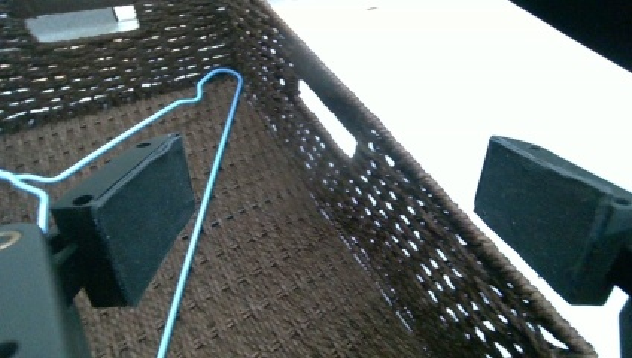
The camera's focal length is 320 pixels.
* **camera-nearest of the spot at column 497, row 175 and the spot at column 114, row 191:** spot at column 114, row 191
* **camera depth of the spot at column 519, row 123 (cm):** 39.4
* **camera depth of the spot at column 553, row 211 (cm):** 7.0
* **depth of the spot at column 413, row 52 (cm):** 45.7
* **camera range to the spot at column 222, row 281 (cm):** 23.7
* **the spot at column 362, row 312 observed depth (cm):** 23.5
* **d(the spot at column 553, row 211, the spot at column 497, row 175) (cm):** 1.7
